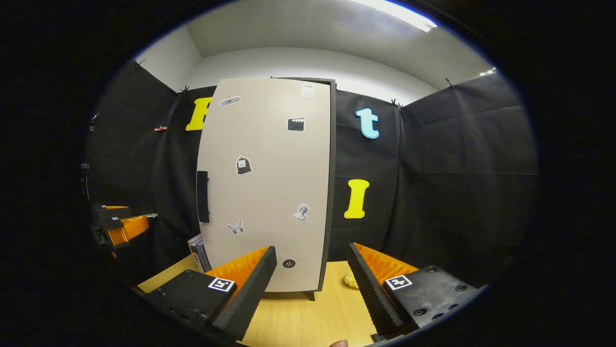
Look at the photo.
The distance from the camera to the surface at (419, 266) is 61 cm.
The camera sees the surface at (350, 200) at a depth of 98 cm.
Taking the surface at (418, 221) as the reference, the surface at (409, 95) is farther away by 42 cm.
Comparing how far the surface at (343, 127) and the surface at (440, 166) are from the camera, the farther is the surface at (343, 127).
